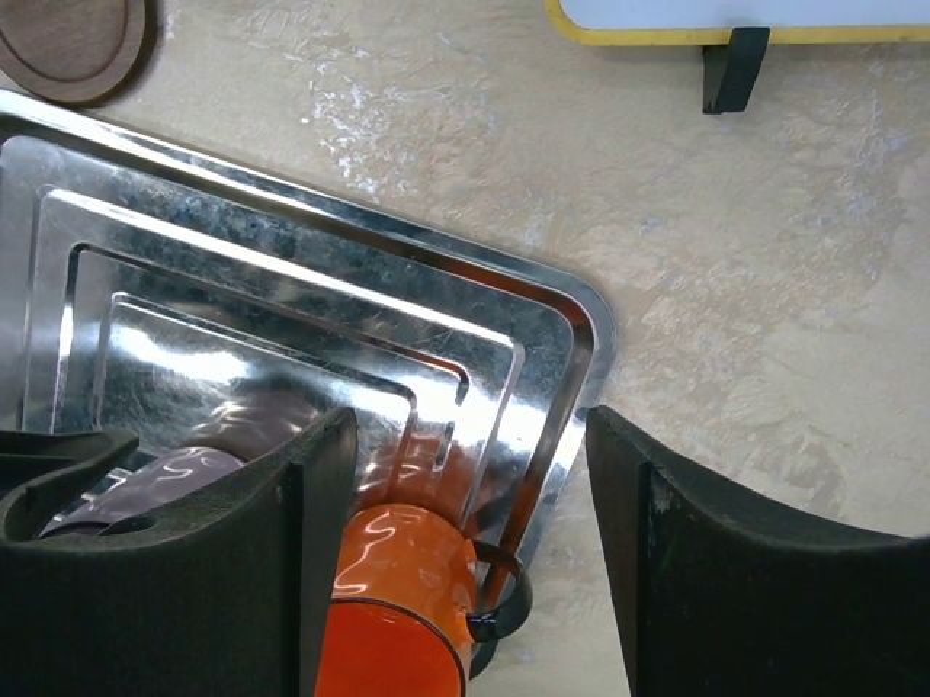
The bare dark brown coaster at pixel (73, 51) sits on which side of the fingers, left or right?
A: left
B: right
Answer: A: left
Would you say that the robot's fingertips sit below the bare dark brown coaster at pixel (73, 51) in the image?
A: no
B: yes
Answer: B: yes
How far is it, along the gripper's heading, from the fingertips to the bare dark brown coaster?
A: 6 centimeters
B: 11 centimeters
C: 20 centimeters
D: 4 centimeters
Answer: C: 20 centimeters
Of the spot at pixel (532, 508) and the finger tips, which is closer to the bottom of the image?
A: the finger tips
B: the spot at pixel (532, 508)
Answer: B: the spot at pixel (532, 508)
